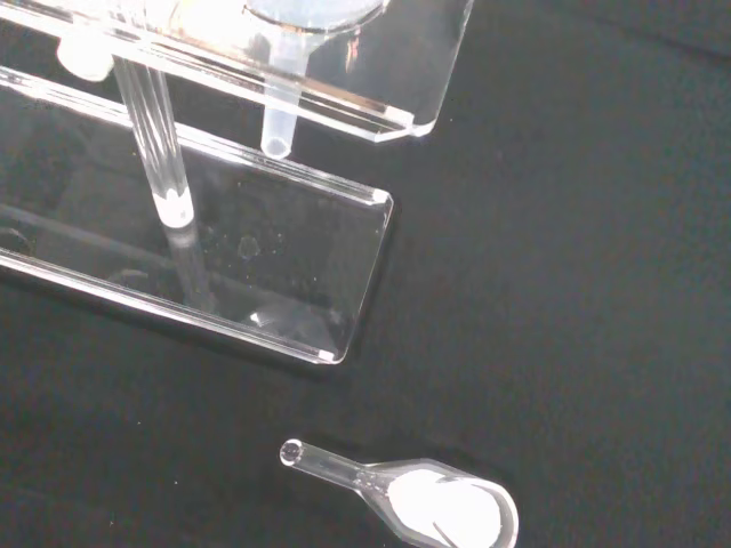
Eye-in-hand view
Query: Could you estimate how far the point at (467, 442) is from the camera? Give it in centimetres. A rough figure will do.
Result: about 33 centimetres
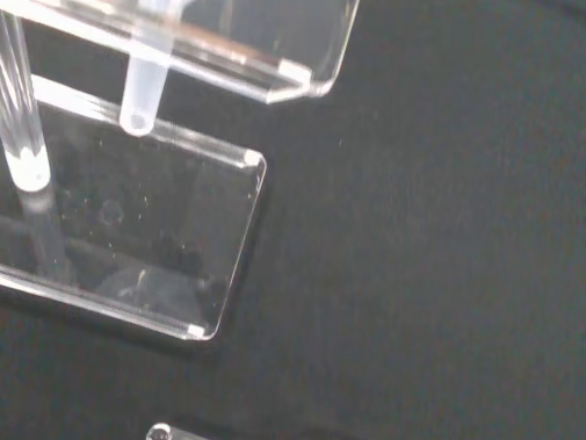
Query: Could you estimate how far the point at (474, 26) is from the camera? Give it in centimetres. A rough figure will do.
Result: about 42 centimetres
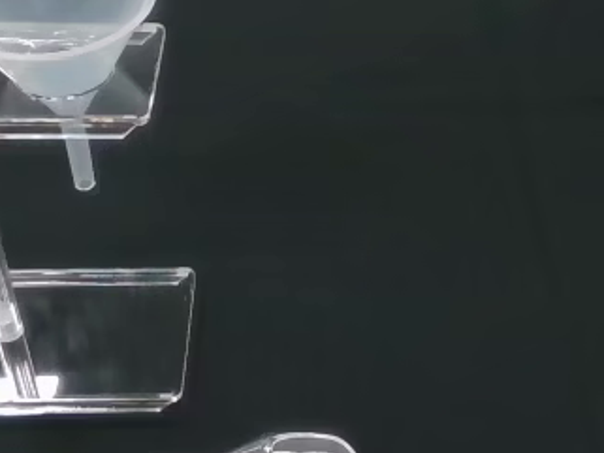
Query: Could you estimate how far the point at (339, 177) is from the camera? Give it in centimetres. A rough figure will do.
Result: about 75 centimetres
